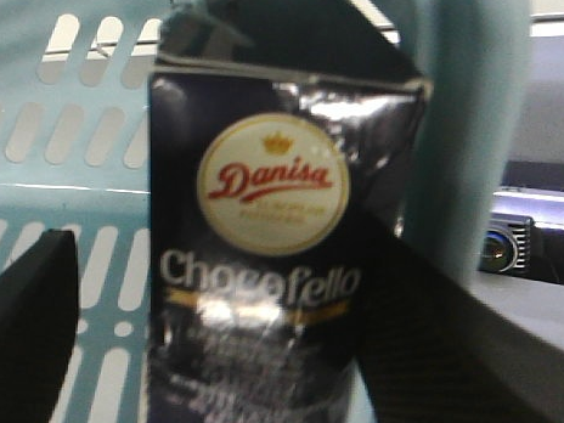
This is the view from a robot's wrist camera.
In end-effector terms, how much left/right and up/down until the tool tip points at the cookies at pixel <271, 252>?
A. right 1 cm and up 2 cm
B. right 1 cm and down 2 cm
A
